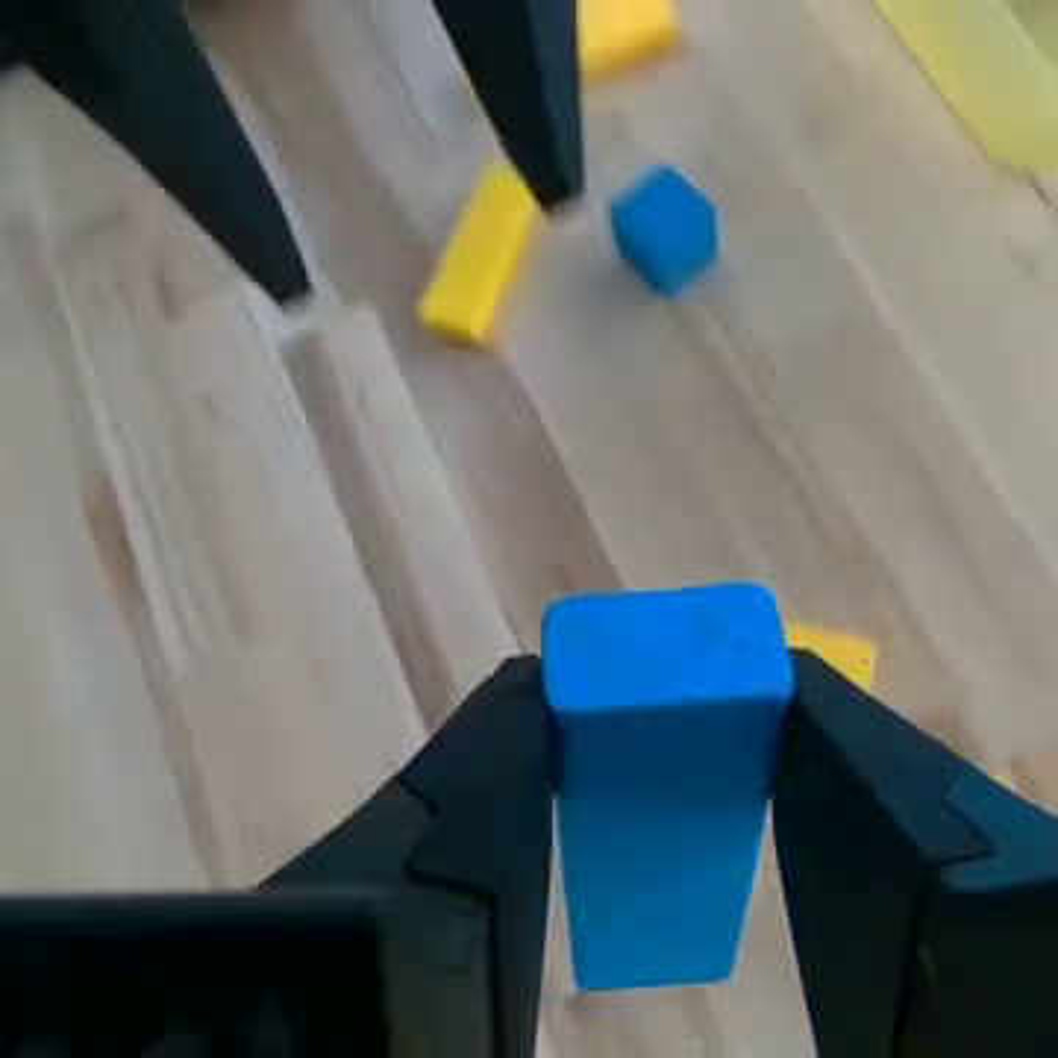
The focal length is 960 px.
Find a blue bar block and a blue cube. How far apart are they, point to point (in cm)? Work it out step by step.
Blue bar block: at (662, 771), depth ≈ 9.6 cm
Blue cube: at (665, 227), depth ≈ 36.0 cm
Gap in the image plane ≈ 14.2 cm
Depth gap = 36.0 - 9.6 = 26.4 cm
Distance = sqrt(gap in the image plane^2 + depth gap^2) = sqrt(14.2^2 + 26.4^2) = 30.0 cm
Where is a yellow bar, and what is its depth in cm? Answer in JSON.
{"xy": [477, 251], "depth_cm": 38.8}
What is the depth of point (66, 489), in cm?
40.7
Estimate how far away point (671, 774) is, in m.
0.10
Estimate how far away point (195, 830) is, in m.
0.35
